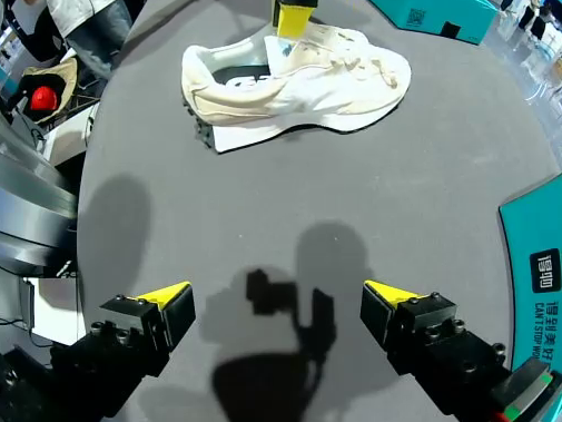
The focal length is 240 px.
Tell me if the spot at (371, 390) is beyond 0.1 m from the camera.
yep

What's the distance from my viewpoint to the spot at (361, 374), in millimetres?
about 199 mm

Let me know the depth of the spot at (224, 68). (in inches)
about 11.8 in

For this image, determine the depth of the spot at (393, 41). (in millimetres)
about 325 mm

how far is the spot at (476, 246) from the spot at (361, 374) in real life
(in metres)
about 0.212 m

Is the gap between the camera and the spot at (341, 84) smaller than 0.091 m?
nope

